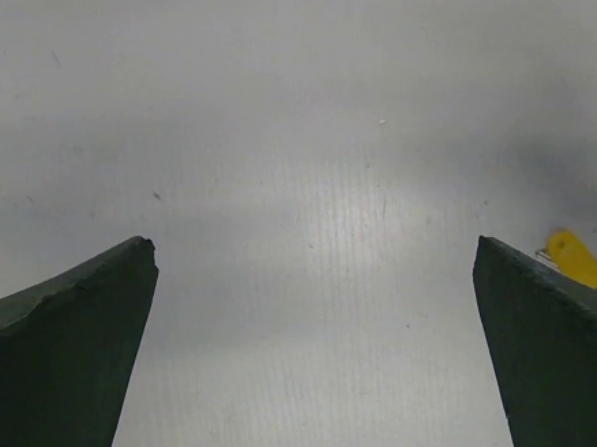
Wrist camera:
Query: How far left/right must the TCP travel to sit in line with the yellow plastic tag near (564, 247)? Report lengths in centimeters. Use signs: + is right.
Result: +15.4
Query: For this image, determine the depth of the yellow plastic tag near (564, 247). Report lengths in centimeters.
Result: 33.1
